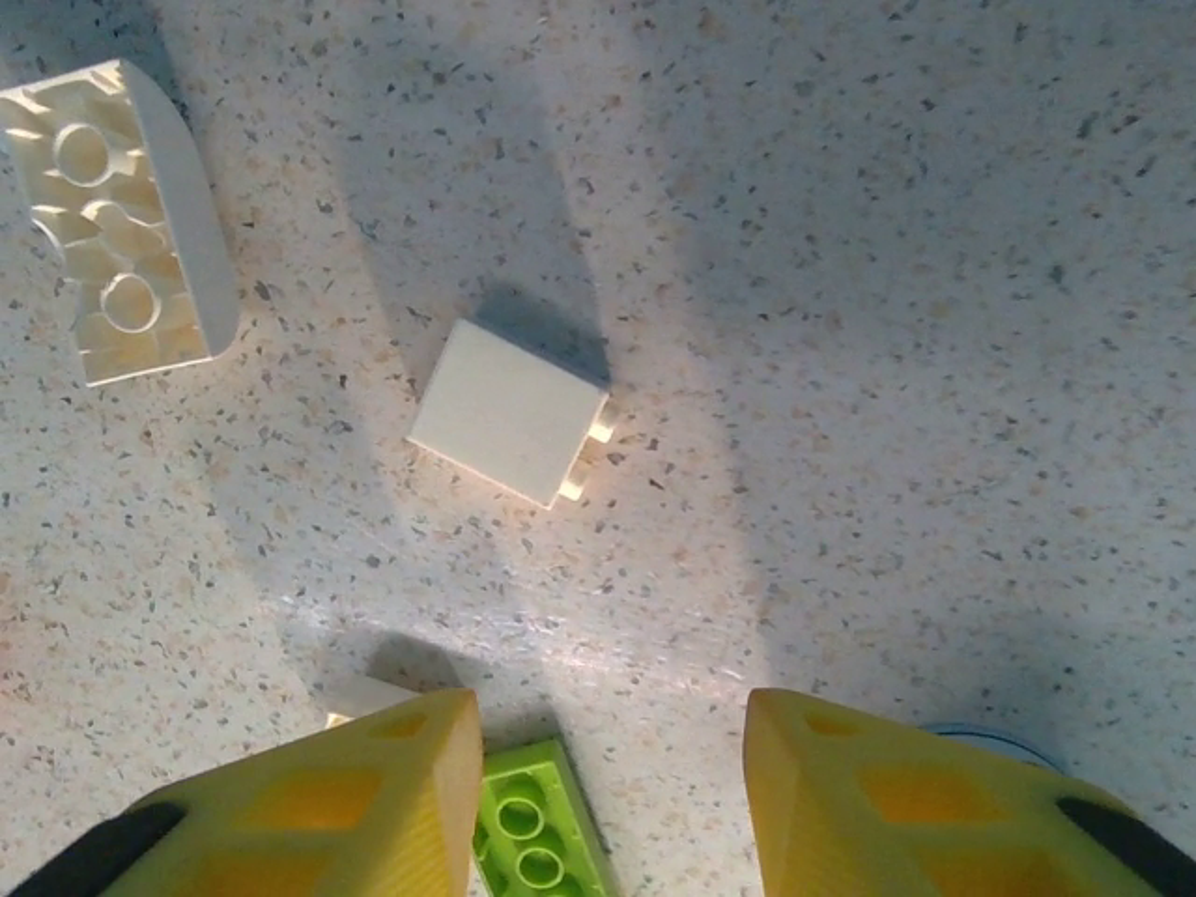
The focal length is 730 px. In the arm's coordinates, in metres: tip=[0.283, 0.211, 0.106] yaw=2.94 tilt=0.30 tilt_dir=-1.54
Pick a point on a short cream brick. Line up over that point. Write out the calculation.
Short cream brick: pixel (509, 412)
Spot straight below the gripper: (635, 529)
Offset right in the image ≈ -0.028 m
Offset up in the image ≈ 0.032 m
Image right, in the arm's axes = (cos(yaw), sin(yaw)) = (cos(2.94), sin(2.94)) = (-0.980, 0.200)
Image up, in the arm's axes = (-sin(yaw), cos(yaw)) = (-0.200, -0.980)
Move = offset right · image right + offset up · image up = -0.028 · (-0.980, 0.200) + 0.032 · (-0.200, -0.980) = (0.021, -0.037) m
Goal = tip + move = (0.283, 0.211) + (0.021, -0.037) = (0.304, 0.174) m
Length of the move = √(0.021² + (-0.037)²) = 0.043 m
Lined up already (within 0.02 m)? 0.043 ≥ 0.02, so no
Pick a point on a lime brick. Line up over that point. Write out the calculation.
Lime brick: pixel (533, 832)
Spot straight below the gripper: (635, 529)
Offset right in the image ≈ -0.027 m
Offset up in the image ≈ -0.081 m
Image right, in the arm's axes = (cos(yaw), sin(yaw)) = (cos(2.94), sin(2.94)) = (-0.980, 0.200)
Image up, in the arm's axes = (-sin(yaw), cos(yaw)) = (-0.200, -0.980)
Move = offset right · image right + offset up · image up = -0.027 · (-0.980, 0.200) + (-0.081) · (-0.200, -0.980) = (0.043, 0.074) m
Goal = tip + move = (0.283, 0.211) + (0.043, 0.074) = (0.326, 0.285) m
Length of the move = √(0.043² + 0.074²) = 0.086 m
Lined up already (within 0.02 m)? 0.086 ≥ 0.02, so no
